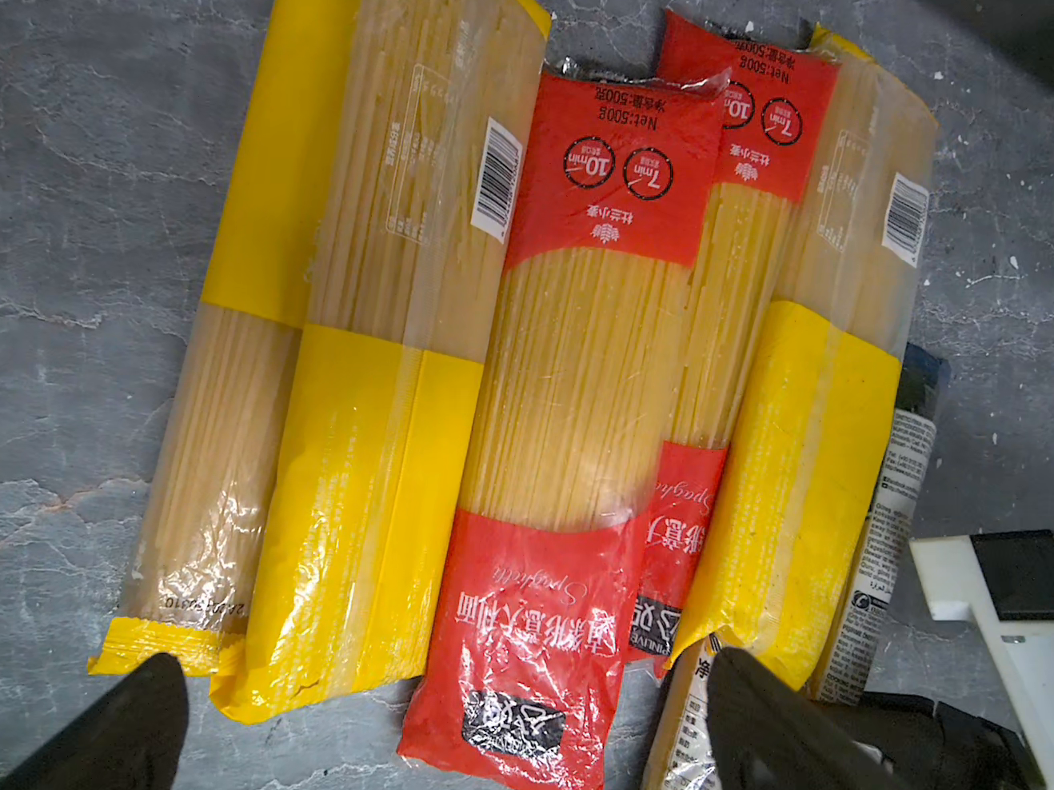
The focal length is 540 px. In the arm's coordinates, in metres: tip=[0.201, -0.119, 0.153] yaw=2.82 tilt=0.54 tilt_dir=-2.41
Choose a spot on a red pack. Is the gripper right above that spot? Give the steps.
Red pack: pixel (510, 715)
Where the gripper would land: (369, 540)
Error right in the image ~ 0.057 m
Error up in the image ~ -0.072 m
Image right, in the arm's axes = (cos(yaw), sin(yaw)) = (cos(2.82), sin(2.82)) = (-0.949, 0.316)
Image up, in the arm's axes = (-sin(yaw), cos(yaw)) = (-0.316, -0.949)
Move = error right * image right + error up * image up = 0.057 * (-0.949, 0.316) + (-0.072) * (-0.316, -0.949) = (-0.031, 0.086) m
Target = tip + move = (0.201, -0.119) + (-0.031, 0.086) = (0.170, -0.033) m
Distance to move = sqrt((-0.031)**2 + 0.086**2) = 0.091 m
Lined up (within 0.02 m)? 0.091 >= 0.02, so no
